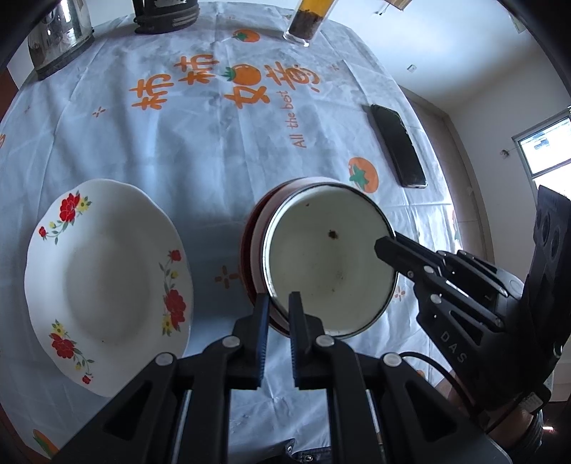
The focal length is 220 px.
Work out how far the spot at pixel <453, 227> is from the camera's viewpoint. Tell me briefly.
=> About 12.9 in from the camera.
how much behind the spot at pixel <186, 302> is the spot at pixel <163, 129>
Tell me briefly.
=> Around 2.2 in deeper.
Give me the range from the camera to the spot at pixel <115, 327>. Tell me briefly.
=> Somewhere near 5.5 in.
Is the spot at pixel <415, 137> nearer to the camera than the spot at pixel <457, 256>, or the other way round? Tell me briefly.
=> Should be the spot at pixel <457, 256>.
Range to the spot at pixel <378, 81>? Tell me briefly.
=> About 13.7 in.
